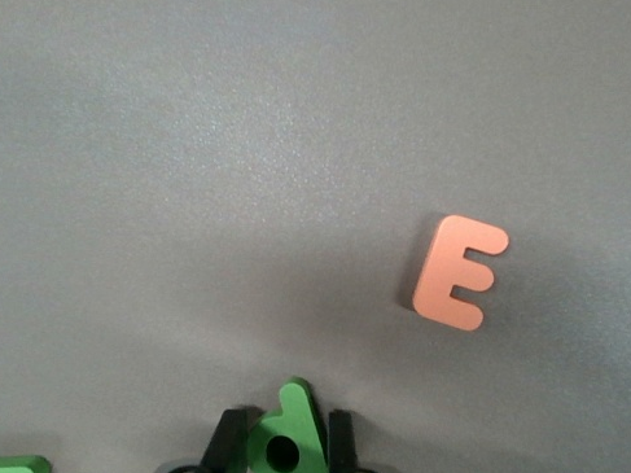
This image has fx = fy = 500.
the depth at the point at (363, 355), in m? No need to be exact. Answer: Depth: 0.16 metres.
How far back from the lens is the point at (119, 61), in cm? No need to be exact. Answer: That's 16 centimetres.
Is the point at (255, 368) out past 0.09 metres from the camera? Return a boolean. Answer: True
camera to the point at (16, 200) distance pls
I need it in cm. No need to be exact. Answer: It's about 17 centimetres away.
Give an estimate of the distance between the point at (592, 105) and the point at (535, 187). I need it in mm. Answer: Best guess: 28 millimetres.
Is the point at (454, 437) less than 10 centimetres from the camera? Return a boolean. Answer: False
